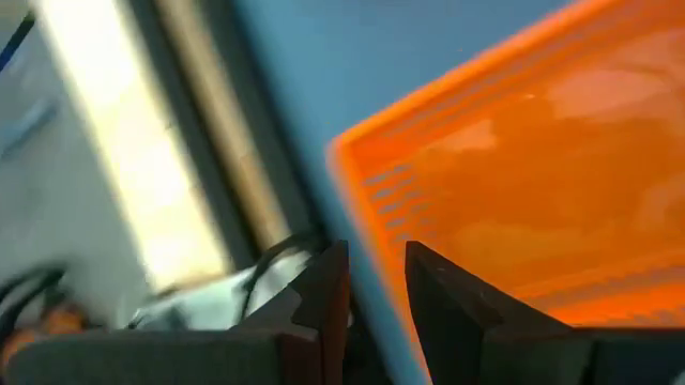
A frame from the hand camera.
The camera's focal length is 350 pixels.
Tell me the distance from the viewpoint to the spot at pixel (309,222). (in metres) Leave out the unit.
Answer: 0.207
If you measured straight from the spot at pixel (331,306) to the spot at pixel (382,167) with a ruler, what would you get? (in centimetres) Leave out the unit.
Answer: 10.6
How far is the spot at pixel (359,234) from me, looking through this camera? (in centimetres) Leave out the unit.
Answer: 20.5
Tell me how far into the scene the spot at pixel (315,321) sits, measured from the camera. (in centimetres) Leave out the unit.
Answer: 5.9
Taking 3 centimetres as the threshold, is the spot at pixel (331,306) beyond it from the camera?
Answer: yes
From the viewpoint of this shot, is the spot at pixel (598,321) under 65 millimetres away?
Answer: no
